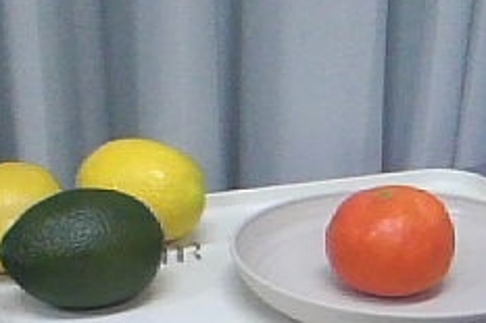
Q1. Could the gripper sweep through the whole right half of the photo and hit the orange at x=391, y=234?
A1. Yes.

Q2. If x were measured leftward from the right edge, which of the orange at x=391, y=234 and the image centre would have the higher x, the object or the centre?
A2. The centre.

